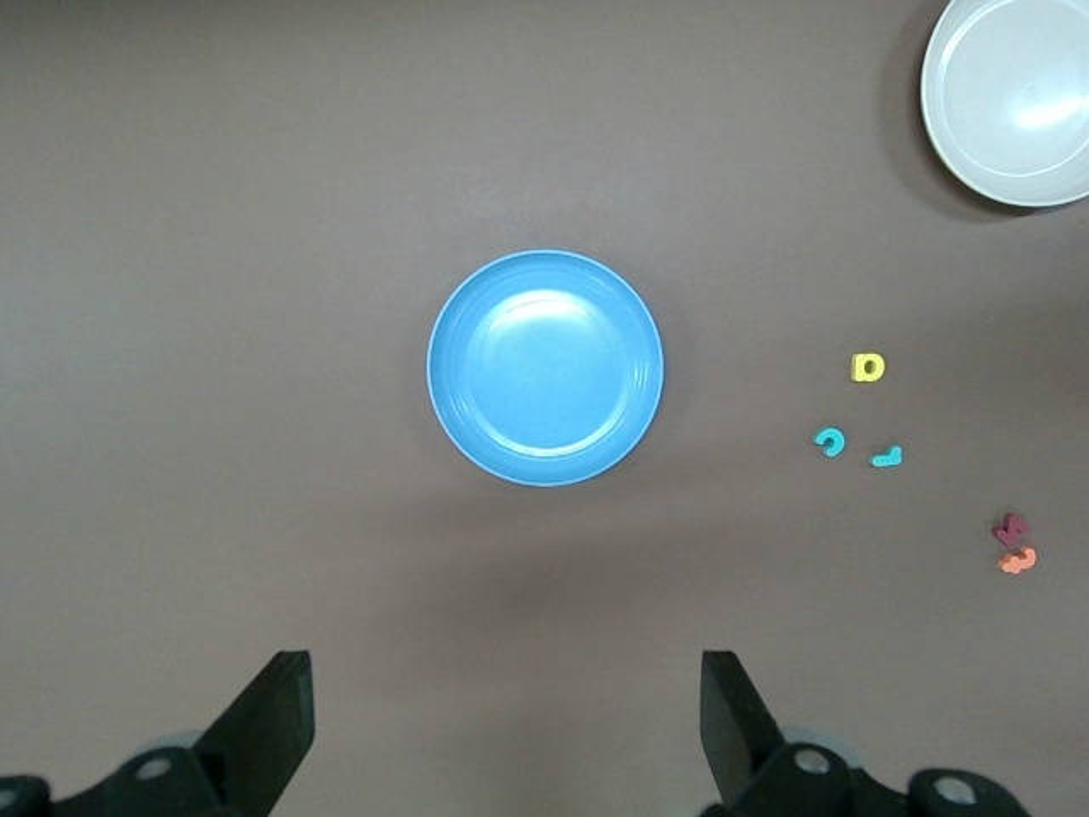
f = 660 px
Question: how wide is the blue plate, more than 9 cm?
Answer: yep

Question: Camera-to-blue plate range?
Answer: 56.8 cm

